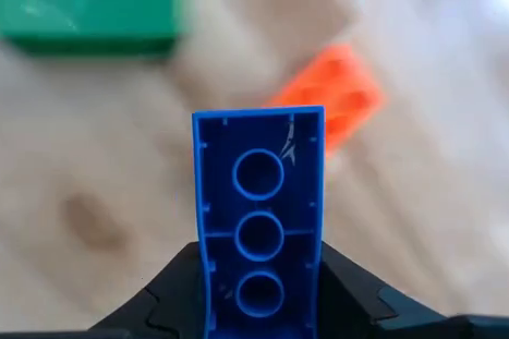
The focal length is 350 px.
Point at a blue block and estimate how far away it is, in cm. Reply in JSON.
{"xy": [258, 273], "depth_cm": 8.7}
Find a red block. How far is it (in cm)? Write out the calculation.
Pixel: (336, 92)
Opposite edges: (301, 70), (360, 125)
Span in pixels = √((360 − 301)² + (125 − 70)²) = 81 px
True span ≈ 3.6 cm
Distance from the camera = focal length × true span ÷ span in pixels = 350 × 3.6 ÷ 81 = 15.6 cm
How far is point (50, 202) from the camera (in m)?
0.153
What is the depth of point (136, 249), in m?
0.163
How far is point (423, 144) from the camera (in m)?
0.184
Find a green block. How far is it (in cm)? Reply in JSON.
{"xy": [85, 25], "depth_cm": 12.4}
